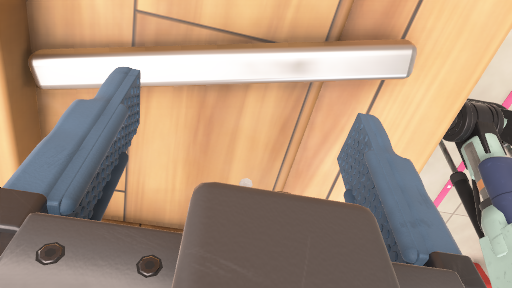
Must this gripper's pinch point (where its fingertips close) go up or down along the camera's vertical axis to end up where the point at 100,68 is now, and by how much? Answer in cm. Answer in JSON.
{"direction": "up", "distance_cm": 3.4}

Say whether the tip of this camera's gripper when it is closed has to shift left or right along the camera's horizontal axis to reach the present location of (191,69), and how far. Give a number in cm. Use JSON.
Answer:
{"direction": "left", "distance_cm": 3.6}

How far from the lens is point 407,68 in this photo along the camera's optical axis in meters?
0.218

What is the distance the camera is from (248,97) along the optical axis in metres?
0.245

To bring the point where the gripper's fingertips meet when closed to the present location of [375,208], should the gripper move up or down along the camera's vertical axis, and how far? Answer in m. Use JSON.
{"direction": "down", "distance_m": 0.035}

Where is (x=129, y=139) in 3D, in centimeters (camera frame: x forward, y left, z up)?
(14.5, 5.3, 0.2)

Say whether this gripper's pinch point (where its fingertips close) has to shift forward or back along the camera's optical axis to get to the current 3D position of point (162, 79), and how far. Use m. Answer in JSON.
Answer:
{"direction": "forward", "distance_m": 0.058}

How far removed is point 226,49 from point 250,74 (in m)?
0.021

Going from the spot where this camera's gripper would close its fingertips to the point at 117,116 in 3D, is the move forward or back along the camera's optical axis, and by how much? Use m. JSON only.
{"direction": "back", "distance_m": 0.041}

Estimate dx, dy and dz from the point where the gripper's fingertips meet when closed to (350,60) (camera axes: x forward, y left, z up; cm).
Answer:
(5.6, -6.2, 4.0)

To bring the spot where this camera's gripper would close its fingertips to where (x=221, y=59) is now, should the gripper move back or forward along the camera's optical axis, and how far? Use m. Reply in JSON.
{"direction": "forward", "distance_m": 0.053}

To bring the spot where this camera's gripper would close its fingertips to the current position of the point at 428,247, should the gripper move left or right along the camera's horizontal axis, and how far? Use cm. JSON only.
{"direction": "right", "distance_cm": 5.3}

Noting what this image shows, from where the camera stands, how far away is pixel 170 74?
0.214 m

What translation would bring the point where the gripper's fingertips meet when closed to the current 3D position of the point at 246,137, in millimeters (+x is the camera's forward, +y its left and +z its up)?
(106, 3, -7)

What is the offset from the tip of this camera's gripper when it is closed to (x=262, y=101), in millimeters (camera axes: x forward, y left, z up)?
(89, -8, 18)

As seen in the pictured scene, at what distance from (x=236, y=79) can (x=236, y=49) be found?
0.060 ft

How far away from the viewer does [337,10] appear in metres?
0.215

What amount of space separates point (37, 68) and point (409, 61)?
22.7 cm

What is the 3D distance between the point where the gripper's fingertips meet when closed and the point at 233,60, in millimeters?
67

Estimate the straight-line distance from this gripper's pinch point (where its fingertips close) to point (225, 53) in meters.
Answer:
0.069
